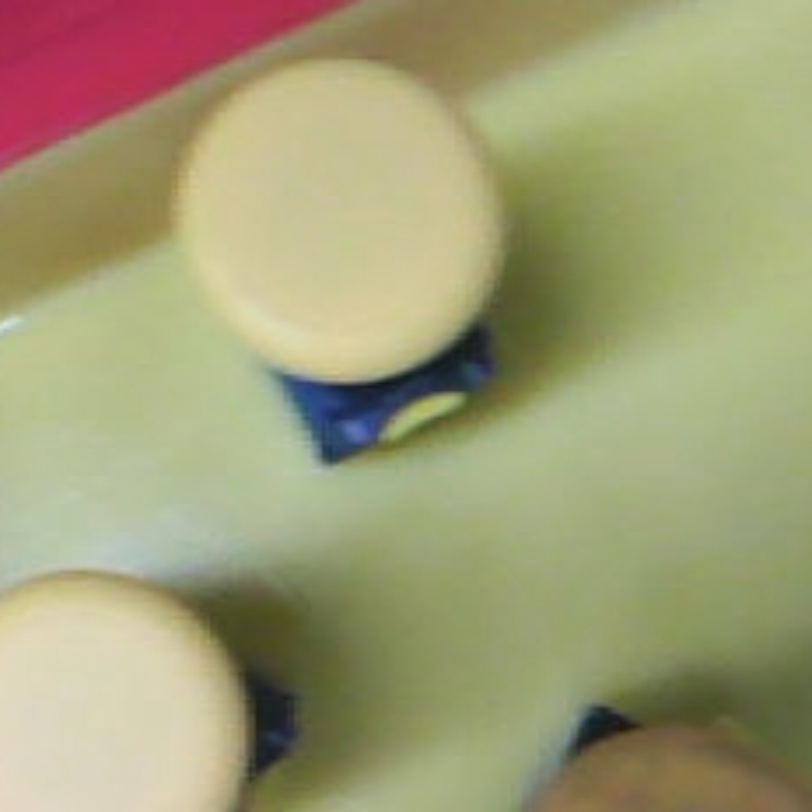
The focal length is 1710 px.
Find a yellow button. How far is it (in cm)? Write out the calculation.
Position in the image: (337, 218)
Edge pixels: (269, 74), (415, 365)
Size in pixels = sqrt((415 - 269)^2 + (365 - 74)^2) = 326 px
Physical size: about 3.9 cm
Distance from the camera = focal length * physical size / size in pixels = 1710 * 3.9 / 326 = 20.5 cm
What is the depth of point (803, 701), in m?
0.26
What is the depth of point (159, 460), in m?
0.28
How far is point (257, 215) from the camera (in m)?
0.20
